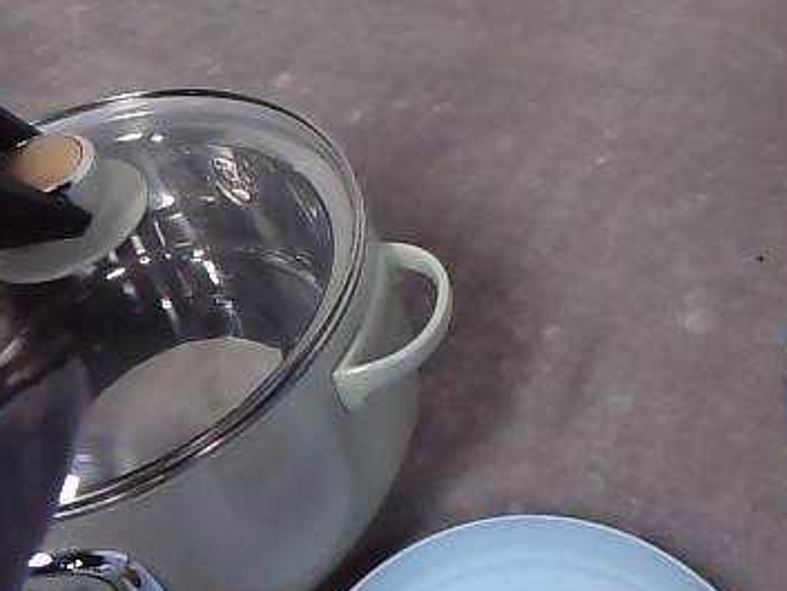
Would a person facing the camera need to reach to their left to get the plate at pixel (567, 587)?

Yes

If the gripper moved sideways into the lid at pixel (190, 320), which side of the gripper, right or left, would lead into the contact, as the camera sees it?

Left

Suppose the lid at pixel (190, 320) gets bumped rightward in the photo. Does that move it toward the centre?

Yes

